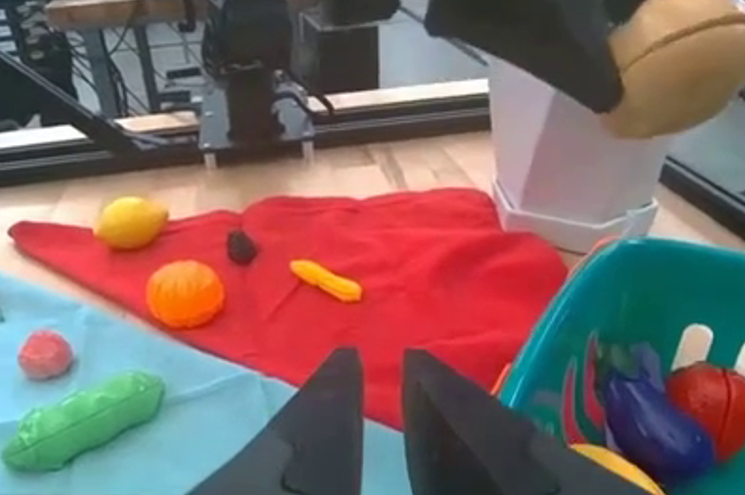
Q: Which border of the frame, right or left, lies furthest from the purple eggplant at pixel [662, 441]?
A: Left.
Q: If someone behind the camera can't find the purple eggplant at pixel [662, 441], should I say check to the right or left of the green pod at pixel [65, 427]?
A: Right.
Q: If the green pod at pixel [65, 427] were perfectly sharp in this shot, would any blur on the lemon at pixel [133, 220] come from it being in front of the focus or behind the focus?
A: Behind the focus.
